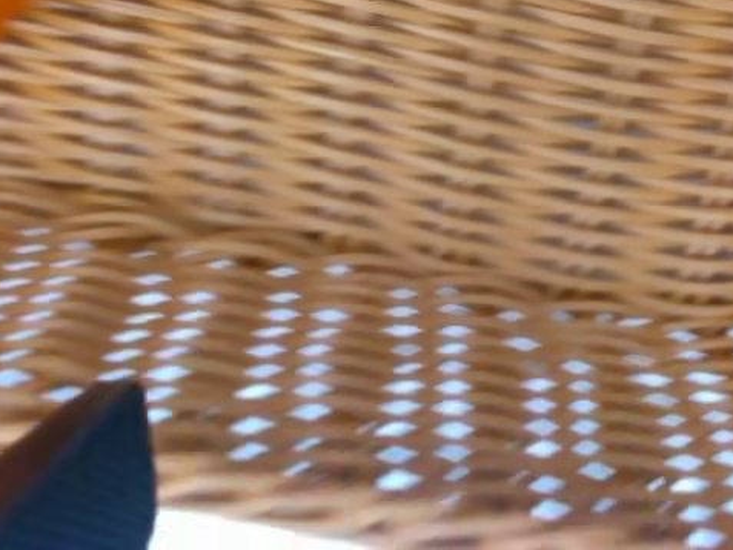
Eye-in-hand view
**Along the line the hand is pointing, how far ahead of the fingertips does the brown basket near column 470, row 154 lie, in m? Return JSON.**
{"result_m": 0.095}

